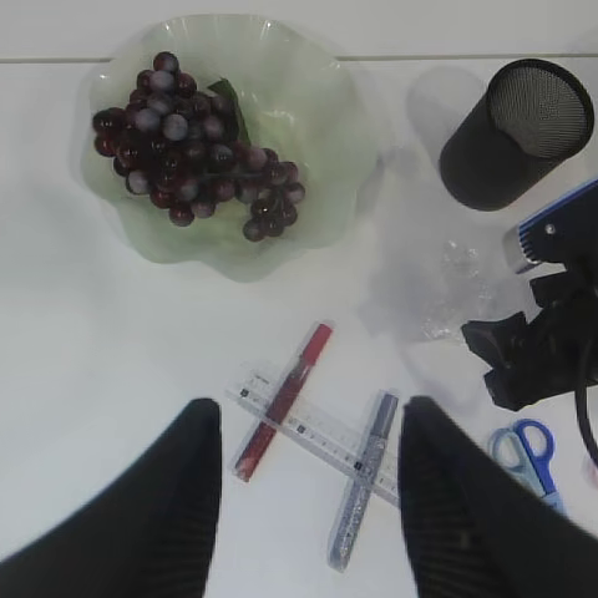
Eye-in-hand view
Operator: Where's the red glue stick at (282,399) relative to the claw, left or right?
Robot: left
Operator: if the hand moves 46 centimetres straight ahead, does it still fall short of the red glue stick at (282,399)
(Y/N)
Robot: N
